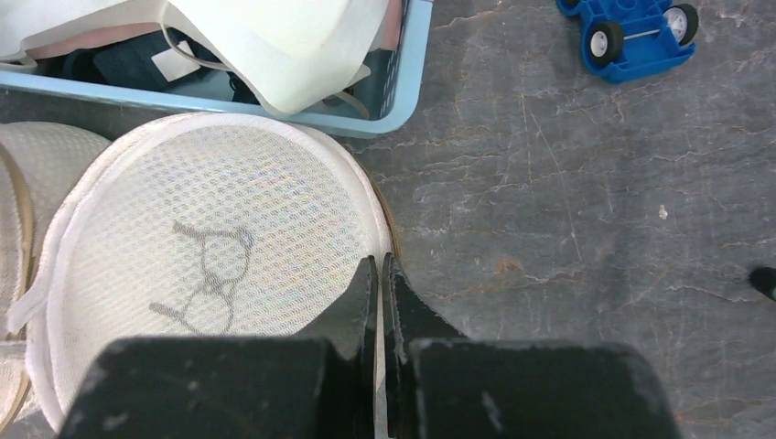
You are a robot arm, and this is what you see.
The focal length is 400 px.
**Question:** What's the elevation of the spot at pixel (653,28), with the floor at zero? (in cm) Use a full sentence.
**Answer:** Measured up from the floor, the spot at pixel (653,28) is at 3.7 cm.

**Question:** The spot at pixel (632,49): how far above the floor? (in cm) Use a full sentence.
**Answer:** Measured up from the floor, the spot at pixel (632,49) is at 3.8 cm.

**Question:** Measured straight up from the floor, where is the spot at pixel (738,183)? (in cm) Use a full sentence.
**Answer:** Relative to the floor, the height of the spot at pixel (738,183) is 0.0 cm.

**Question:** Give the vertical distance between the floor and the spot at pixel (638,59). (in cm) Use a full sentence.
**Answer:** The spot at pixel (638,59) is 3.8 cm above the floor.

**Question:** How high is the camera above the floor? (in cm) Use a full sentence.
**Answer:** The camera is 27.2 cm above the floor.

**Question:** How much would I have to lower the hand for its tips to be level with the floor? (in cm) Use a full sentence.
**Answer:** The fingertips are 12.4 cm off the floor.

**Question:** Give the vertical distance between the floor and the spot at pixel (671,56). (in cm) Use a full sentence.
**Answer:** Relative to the floor, the height of the spot at pixel (671,56) is 3.9 cm.

